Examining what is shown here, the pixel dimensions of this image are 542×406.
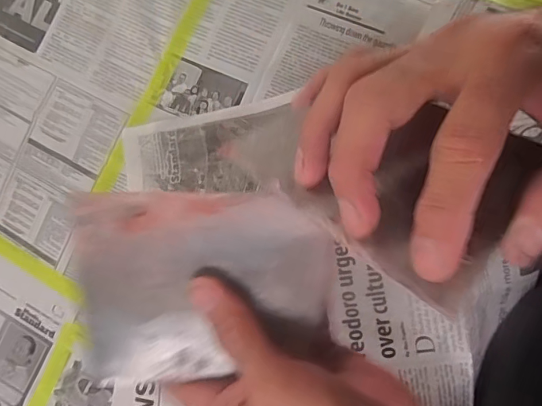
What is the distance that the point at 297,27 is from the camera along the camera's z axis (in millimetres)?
435

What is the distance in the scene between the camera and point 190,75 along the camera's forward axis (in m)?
0.451

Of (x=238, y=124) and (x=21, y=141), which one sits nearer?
(x=238, y=124)

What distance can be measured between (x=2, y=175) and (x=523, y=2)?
530 millimetres

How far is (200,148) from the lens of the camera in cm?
43.6

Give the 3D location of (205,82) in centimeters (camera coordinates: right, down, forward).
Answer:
(-6.4, -11.8, 44.9)

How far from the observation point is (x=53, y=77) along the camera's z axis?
18.81 inches

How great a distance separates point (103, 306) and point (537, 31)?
0.762 ft

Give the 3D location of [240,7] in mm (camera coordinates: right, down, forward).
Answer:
(-30, -191, 447)

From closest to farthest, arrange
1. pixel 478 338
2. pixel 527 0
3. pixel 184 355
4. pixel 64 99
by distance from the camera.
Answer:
pixel 184 355 → pixel 478 338 → pixel 527 0 → pixel 64 99

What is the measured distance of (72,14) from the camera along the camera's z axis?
48.1 cm

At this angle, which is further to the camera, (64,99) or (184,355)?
(64,99)

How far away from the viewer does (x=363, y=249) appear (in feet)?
0.623

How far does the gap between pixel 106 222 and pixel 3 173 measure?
311mm

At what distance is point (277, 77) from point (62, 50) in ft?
0.764

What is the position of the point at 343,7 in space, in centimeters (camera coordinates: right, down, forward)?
(6.7, -18.2, 42.6)

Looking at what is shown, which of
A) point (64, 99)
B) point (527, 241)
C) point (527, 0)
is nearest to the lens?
point (527, 241)

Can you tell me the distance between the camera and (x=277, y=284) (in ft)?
0.807

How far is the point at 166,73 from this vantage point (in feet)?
1.493

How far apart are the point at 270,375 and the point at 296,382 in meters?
0.012

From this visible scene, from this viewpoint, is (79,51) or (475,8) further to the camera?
(79,51)

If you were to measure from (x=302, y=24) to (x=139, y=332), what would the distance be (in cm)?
32.4

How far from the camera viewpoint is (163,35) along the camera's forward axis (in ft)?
1.502
